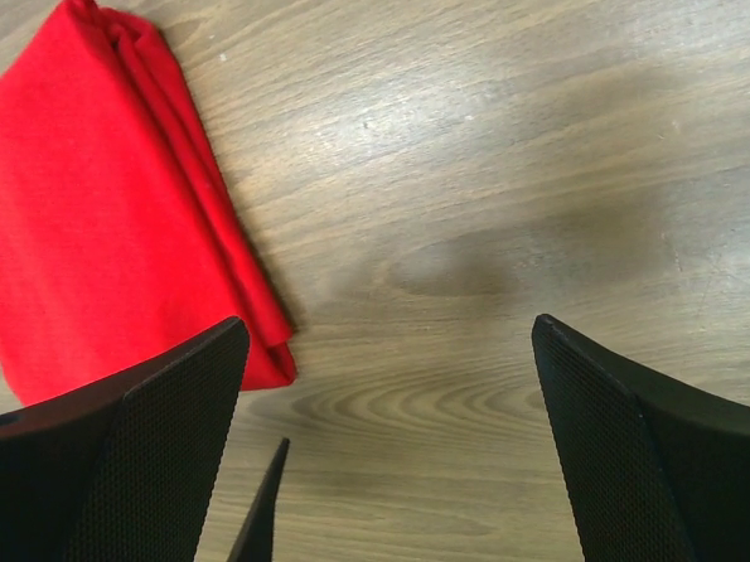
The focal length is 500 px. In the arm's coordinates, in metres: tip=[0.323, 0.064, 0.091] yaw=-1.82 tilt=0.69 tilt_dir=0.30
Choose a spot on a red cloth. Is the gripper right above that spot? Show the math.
Red cloth: pixel (127, 258)
Spot straight below the gripper: (463, 259)
Offset right in the picture ≈ -0.179 m
Offset up in the picture ≈ -0.011 m
Picture right, in the arm's axes = (cos(yaw), sin(yaw)) = (cos(-1.82), sin(-1.82)) = (-0.247, -0.969)
Picture up, in the arm's axes = (-sin(yaw), cos(yaw)) = (0.969, -0.247)
Move = offset right · picture right + offset up · picture up = -0.179 · (-0.247, -0.969) + (-0.011) · (0.969, -0.247) = (0.034, 0.176) m
New position = tip + move = (0.323, 0.064) + (0.034, 0.176) = (0.357, 0.240) m
Length of the move = √(0.034² + 0.176²) = 0.179 m
Lined up (within 0.02 m)? 0.179 ≥ 0.02, so no
